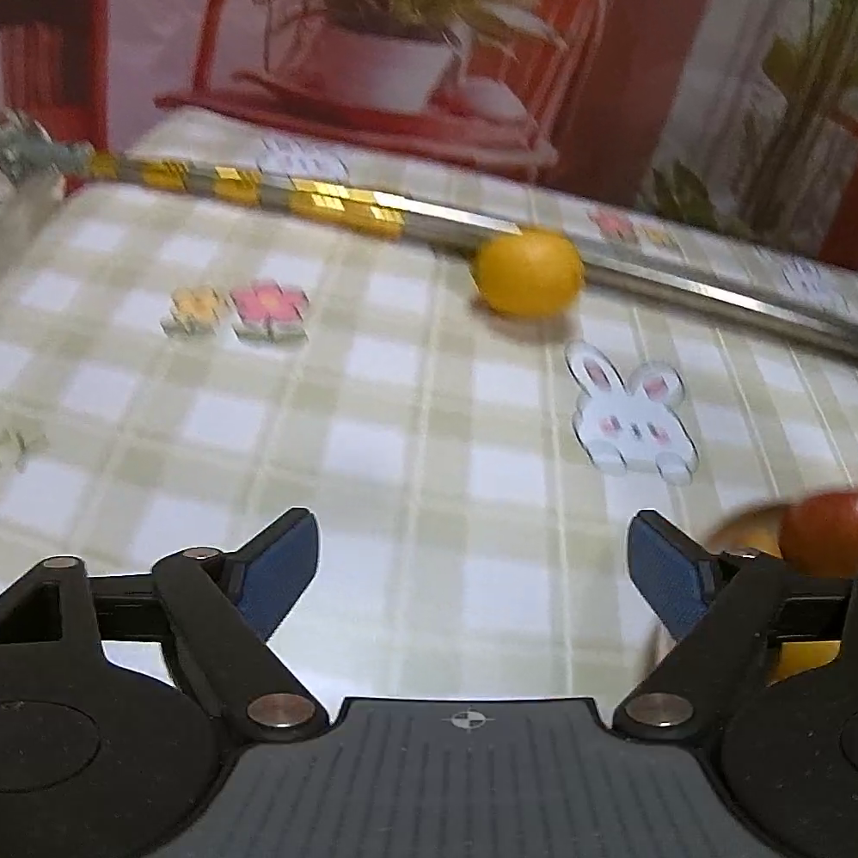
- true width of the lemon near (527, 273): 6.3 centimetres
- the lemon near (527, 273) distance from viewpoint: 35.2 centimetres
